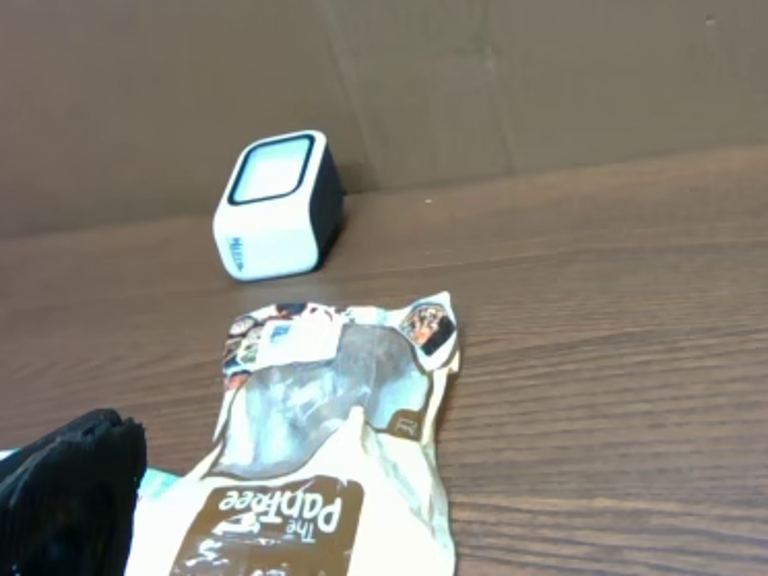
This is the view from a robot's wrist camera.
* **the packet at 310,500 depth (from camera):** 287 millimetres
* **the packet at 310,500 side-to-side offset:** 76 millimetres left
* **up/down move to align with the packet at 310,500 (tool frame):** 165 millimetres down
